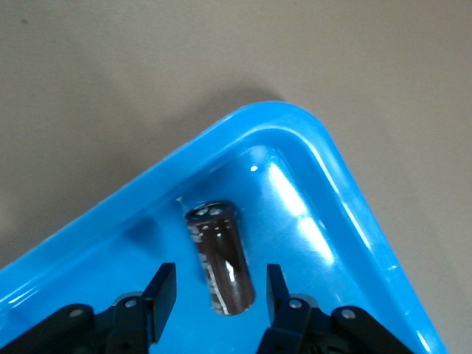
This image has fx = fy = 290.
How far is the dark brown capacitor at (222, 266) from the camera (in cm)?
16.4
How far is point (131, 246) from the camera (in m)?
0.175
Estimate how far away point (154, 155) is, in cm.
16.7
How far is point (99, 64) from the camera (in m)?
0.152
